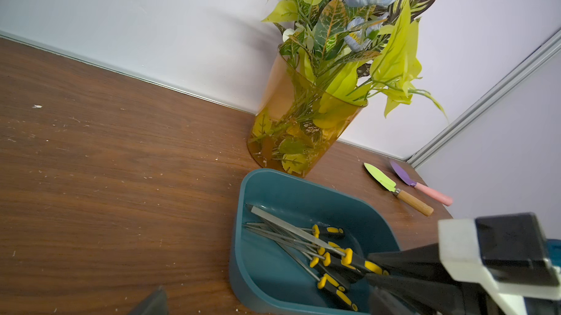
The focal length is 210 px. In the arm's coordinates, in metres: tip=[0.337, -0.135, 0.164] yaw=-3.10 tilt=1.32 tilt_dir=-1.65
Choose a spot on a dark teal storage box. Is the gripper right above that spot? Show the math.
Dark teal storage box: at (272, 285)
Going straight down, the gripper lands: below the picture
Error right in the picture ≈ 0.076 m
Error up in the picture ≈ 0.066 m
Picture right, in the arm's axes = (cos(yaw), sin(yaw)) = (cos(-3.10), sin(-3.10)) = (-0.999, -0.042)
Picture up, in the arm's axes = (-sin(yaw), cos(yaw)) = (0.042, -0.999)
Move = error right × picture right + error up × picture up = 0.076 × (-0.999, -0.042) + 0.066 × (0.042, -0.999) = (-0.073, -0.069) m
Goal = tip + move = (0.337, -0.135) + (-0.073, -0.069) = (0.264, -0.204) m
Distance to move = √((-0.073)² + (-0.069)²) = 0.100 m
Lined up (within 0.02 m)? 0.100 ≥ 0.02, so no
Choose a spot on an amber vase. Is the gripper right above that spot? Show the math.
Amber vase: at (303, 119)
Going straight down, the gripper lands: below the picture
Error right in the picture ≈ 0.080 m
Error up in the picture ≈ 0.263 m
Picture right, in the arm's axes = (cos(yaw), sin(yaw)) = (cos(-3.10), sin(-3.10)) = (-0.999, -0.042)
Picture up, in the arm's axes = (-sin(yaw), cos(yaw)) = (0.042, -0.999)
Move = error right × picture right + error up × picture up = 0.080 × (-0.999, -0.042) + 0.263 × (0.042, -0.999) = (-0.069, -0.266) m
Goal = tip + move = (0.337, -0.135) + (-0.069, -0.266) = (0.268, -0.401) m
Distance to move = √((-0.069)² + (-0.266)²) = 0.275 m
Lined up (within 0.02 m)? 0.275 ≥ 0.02, so no
